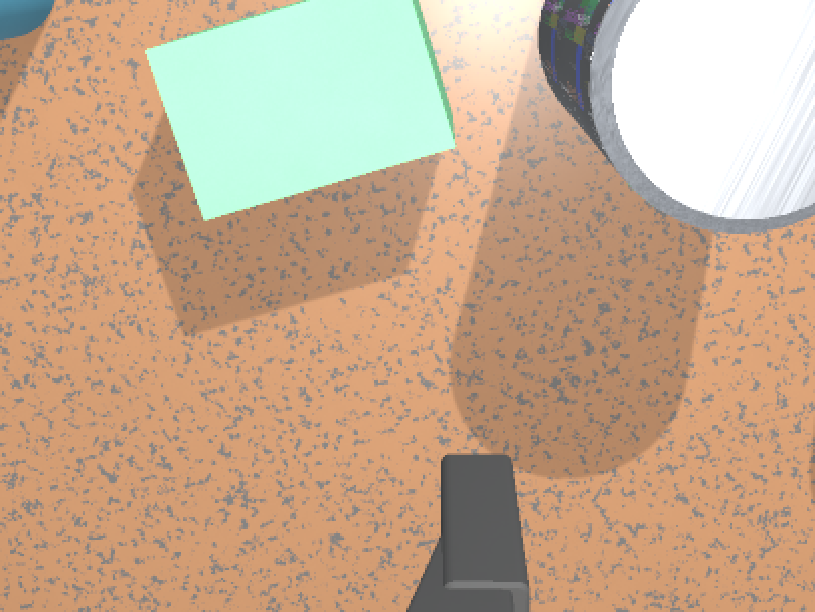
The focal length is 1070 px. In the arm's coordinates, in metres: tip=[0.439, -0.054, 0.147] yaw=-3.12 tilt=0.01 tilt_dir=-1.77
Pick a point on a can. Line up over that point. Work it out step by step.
Can: pixel (729, 67)
Where the gripper would land: (547, 198)
Error right in the picture ≈ 0.023 m
Error up in the picture ≈ 0.056 m
Picture right, in the arm's axes = (cos(yaw), sin(yaw)) = (cos(-3.12), sin(-3.12)) = (-1.000, -0.022)
Picture up, in the arm's axes = (-sin(yaw), cos(yaw)) = (0.022, -1.000)
Move = error right × picture right + error up × picture up = 0.023 × (-1.000, -0.022) + 0.056 × (0.022, -1.000) = (-0.022, -0.057) m
Goal = tip + move = (0.439, -0.054) + (-0.022, -0.057) = (0.417, -0.111) m
Length of the move = √((-0.022)² + (-0.057)²) = 0.061 m
Lined up before moving (within 0.02 m)? 0.061 ≥ 0.02, so no
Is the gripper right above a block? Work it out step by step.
Block: pixel (304, 95)
Where the gripper would land: (547, 198)
Error right in the picture ≈ -0.071 m
Error up in the picture ≈ 0.042 m
Picture right, in the arm's axes = (cos(yaw), sin(yaw)) = (cos(-3.12), sin(-3.12)) = (-1.000, -0.022)
Picture up, in the arm's axes = (-sin(yaw), cos(yaw)) = (0.022, -1.000)
Move = error right × picture right + error up × picture up = -0.071 × (-1.000, -0.022) + 0.042 × (0.022, -1.000) = (0.072, -0.040) m
Goal = tip + move = (0.439, -0.054) + (0.072, -0.040) = (0.511, -0.094) m
Length of the move = √(0.072² + (-0.040)²) = 0.082 m
Lined up (within 0.02 m)? 0.082 ≥ 0.02, so no
